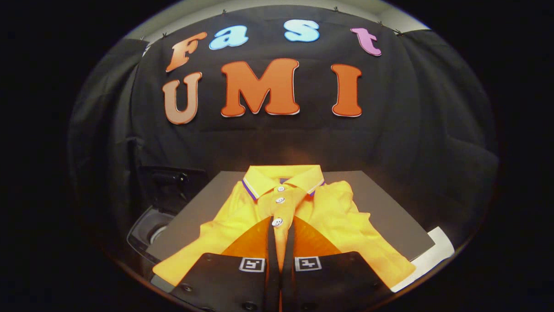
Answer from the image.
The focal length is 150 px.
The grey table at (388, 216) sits 7 inches from the camera.
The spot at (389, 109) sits 25 inches from the camera.
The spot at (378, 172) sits 30 inches from the camera.
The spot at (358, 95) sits 25 inches from the camera.
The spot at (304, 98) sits 26 inches from the camera.
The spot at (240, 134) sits 29 inches from the camera.
